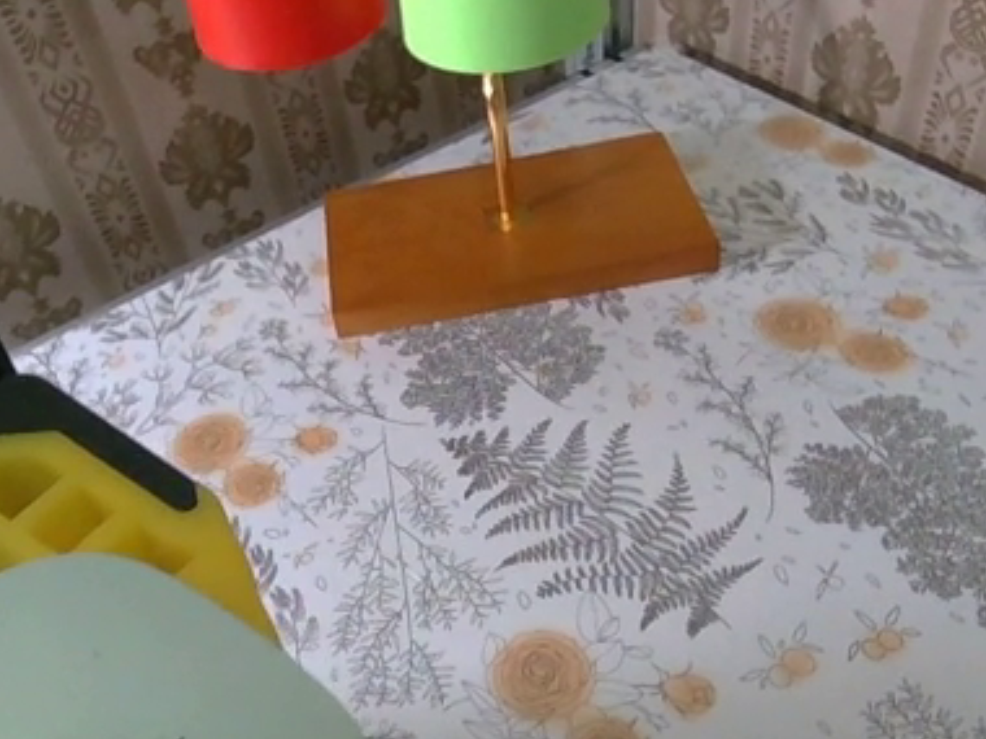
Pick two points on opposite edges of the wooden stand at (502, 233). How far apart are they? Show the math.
Actual size ≈ 20.8 cm
Edge pixels: (331, 265), (694, 199)
Size in the image = sqrt((694 - 331)^2 + (265 - 199)^2) = 369 px
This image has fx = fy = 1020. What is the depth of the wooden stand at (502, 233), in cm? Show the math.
Depth = focal length * actual size / size in the image = 1020 * 20.8 / 369 = 57.5 cm
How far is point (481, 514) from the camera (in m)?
0.46
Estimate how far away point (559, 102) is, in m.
0.70
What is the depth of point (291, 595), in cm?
44.7
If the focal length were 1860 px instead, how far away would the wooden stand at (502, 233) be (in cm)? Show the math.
Depth = focal length * actual size / size in the image = 1860 * 20.8 / 369 = 104.8 cm
